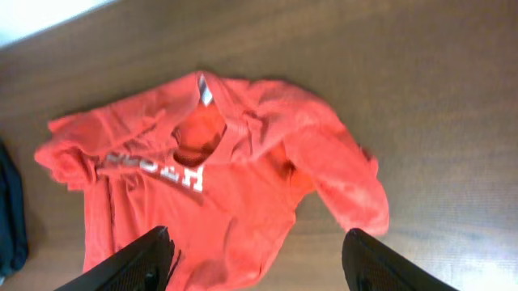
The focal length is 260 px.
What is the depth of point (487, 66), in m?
0.283
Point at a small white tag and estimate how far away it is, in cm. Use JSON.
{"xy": [205, 93], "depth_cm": 37.4}
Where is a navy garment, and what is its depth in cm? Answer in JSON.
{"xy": [14, 229], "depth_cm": 51.3}
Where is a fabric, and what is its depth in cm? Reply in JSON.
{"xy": [204, 168], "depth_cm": 39.4}
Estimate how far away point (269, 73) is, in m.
0.363
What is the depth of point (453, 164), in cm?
29.2
